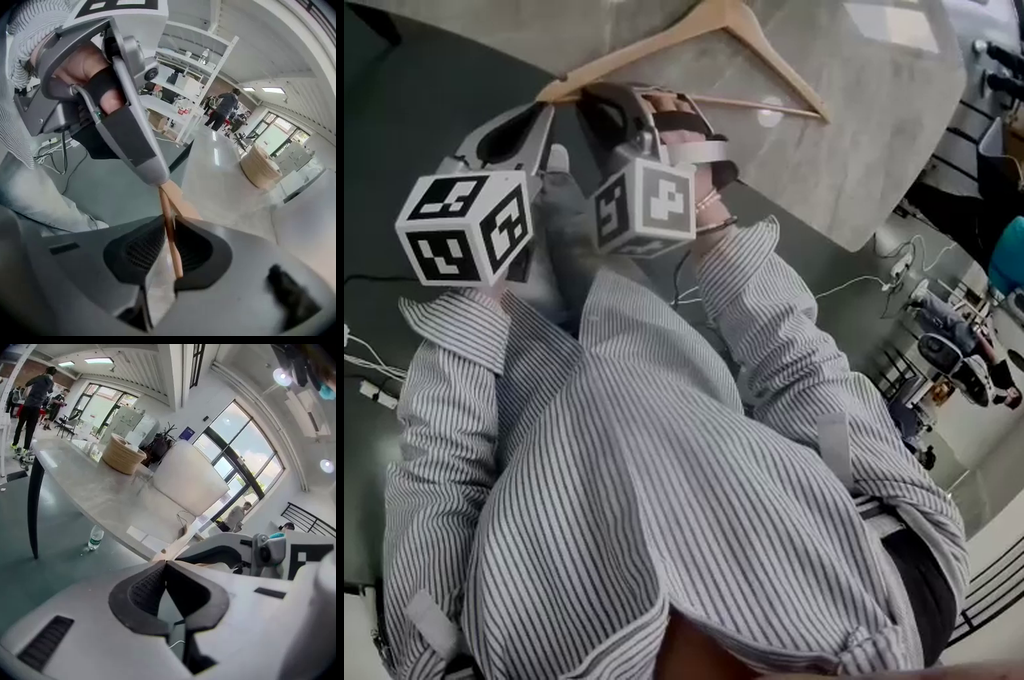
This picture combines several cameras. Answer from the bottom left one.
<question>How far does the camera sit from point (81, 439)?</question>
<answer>Looks like 247cm.</answer>
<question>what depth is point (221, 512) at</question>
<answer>376cm.</answer>
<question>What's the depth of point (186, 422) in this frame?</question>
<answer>Roughly 245cm from the viewpoint.</answer>
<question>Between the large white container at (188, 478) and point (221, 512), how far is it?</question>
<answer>I'd say 392cm.</answer>
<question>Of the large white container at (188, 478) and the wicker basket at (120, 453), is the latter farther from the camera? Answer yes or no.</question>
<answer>No</answer>
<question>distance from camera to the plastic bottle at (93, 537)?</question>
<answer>Close to 60cm.</answer>
